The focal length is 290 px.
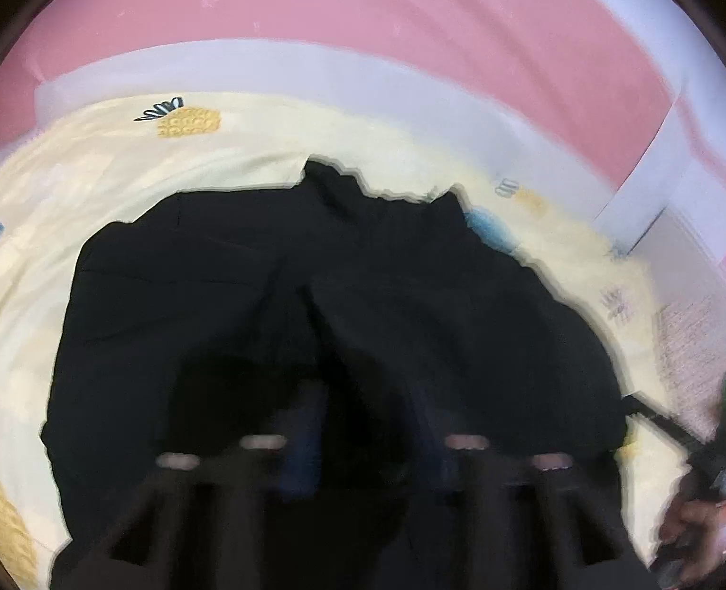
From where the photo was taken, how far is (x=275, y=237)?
22.6cm

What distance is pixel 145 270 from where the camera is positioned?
0.480 ft

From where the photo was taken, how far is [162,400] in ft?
0.37

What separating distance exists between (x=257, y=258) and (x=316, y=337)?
7.0 centimetres

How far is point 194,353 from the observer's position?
131mm

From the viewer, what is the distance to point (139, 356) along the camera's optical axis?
11.7 centimetres

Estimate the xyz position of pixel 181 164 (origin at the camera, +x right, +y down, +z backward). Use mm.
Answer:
(-238, -175, -304)

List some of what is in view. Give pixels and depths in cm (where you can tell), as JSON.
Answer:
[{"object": "pale yellow pineapple-print bedsheet", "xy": [106, 174]}, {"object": "large black garment", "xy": [320, 293], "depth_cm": 17.5}]

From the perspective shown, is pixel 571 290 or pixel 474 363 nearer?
pixel 474 363

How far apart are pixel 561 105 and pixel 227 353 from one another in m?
0.79

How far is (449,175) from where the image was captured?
19.61 inches

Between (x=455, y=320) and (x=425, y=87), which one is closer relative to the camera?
(x=455, y=320)

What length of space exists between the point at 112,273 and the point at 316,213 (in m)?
0.18

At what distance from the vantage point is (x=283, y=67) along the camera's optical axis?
0.41m

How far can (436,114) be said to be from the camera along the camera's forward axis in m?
0.51

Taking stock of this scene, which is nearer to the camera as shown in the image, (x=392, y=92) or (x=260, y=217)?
(x=260, y=217)

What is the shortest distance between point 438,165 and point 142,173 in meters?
0.50

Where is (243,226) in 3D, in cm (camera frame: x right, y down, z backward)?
(-9.9, -5.8, -22.3)
